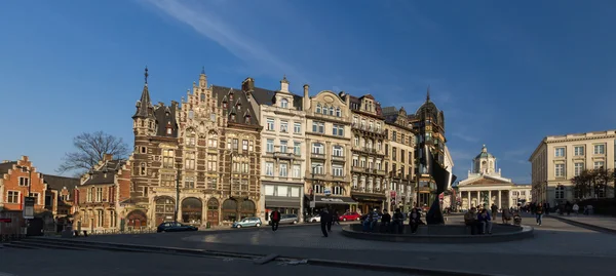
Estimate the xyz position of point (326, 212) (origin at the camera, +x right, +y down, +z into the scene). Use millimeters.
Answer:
(1126, 4443, 31391)

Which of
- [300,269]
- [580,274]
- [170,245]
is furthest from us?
[170,245]

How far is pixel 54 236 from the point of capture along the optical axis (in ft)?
118

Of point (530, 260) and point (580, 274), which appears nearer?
point (580, 274)

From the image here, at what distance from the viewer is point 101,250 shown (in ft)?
81.9

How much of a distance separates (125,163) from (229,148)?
43.0 ft

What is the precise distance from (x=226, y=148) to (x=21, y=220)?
3341 centimetres

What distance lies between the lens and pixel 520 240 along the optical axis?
26891mm

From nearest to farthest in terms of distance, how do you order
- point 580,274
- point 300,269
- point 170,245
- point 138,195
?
point 580,274
point 300,269
point 170,245
point 138,195

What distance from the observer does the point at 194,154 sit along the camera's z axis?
67562 mm

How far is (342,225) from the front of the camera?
4725 centimetres

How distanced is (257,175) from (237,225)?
1554cm

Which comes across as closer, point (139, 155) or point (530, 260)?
point (530, 260)

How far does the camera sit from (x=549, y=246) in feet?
76.4

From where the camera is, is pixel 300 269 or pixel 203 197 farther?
pixel 203 197

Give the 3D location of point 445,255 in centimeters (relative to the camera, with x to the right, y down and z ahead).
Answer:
(498, 429, 1925)

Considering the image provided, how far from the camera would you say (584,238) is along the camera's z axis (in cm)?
2816

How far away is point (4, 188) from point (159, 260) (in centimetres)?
6511

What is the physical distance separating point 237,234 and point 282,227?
1056cm

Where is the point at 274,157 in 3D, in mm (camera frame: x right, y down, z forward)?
(-4600, 2689, 73000)

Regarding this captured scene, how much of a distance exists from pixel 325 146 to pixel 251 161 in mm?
12047

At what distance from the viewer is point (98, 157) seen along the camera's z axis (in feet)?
256

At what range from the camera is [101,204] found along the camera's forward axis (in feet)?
218
